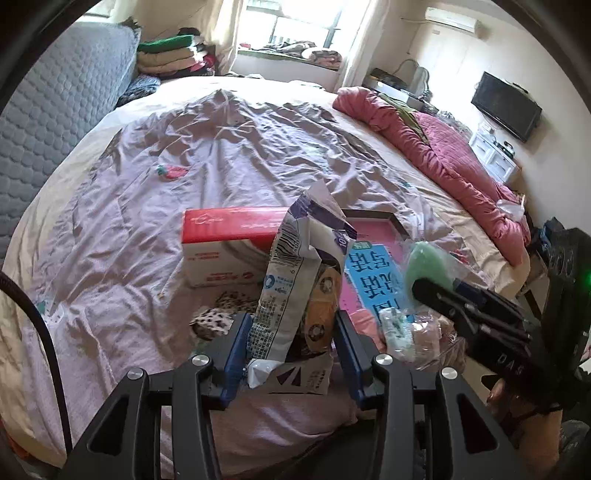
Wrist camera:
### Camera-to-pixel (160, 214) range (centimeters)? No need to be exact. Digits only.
34

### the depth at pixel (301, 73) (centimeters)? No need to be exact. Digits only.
221

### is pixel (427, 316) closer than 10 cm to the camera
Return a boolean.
false

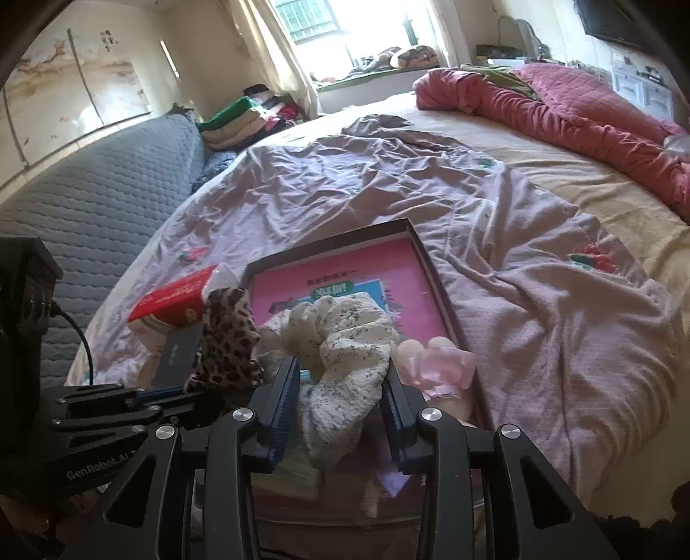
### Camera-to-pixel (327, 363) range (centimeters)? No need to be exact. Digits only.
12

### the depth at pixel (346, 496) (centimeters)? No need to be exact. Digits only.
13

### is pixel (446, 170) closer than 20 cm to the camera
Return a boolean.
false

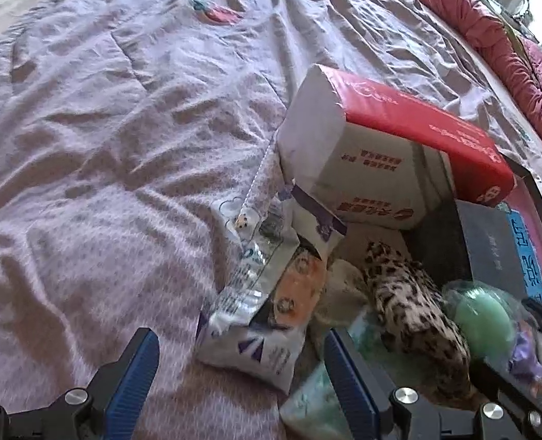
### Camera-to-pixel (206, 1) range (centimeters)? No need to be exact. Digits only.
33

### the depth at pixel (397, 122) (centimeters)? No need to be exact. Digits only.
17

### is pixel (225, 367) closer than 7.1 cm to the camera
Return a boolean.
false

